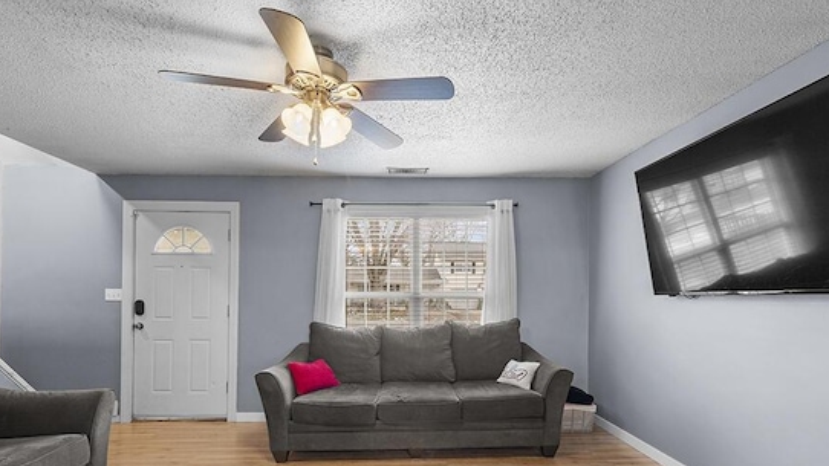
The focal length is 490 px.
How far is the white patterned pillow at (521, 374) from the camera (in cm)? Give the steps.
Opposite edges: (503, 367), (535, 376)
Real span ≈ 27.4 cm
Span in pixels = sqrt((535 - 503)^2 + (376 - 367)^2) = 33 px
Depth = focal length * real span / span in pixels = 490 * 27.4 / 33 = 406.8 cm
